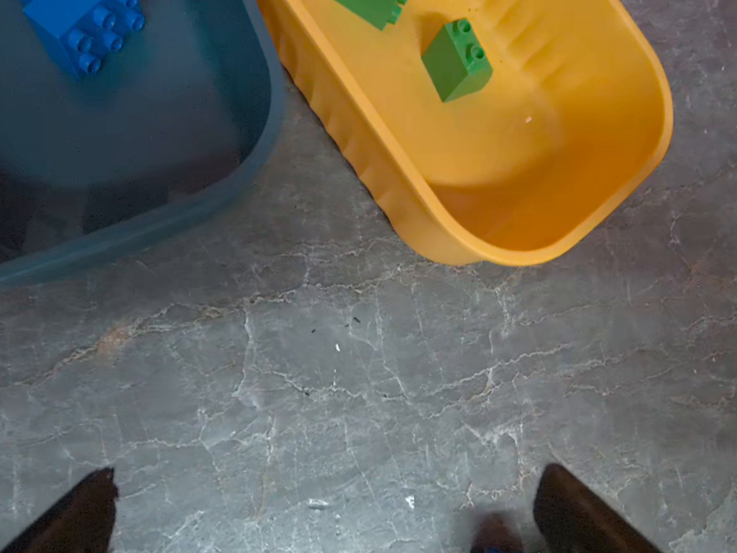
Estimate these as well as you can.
<question>Quick one: gripper-relative move to the green brick seen at x=455, y=61, all three components? No need to be exact. Answer in a sentence.</question>
<answer>That's 0.08 meters right, 0.07 meters up and 0.20 meters forward.</answer>
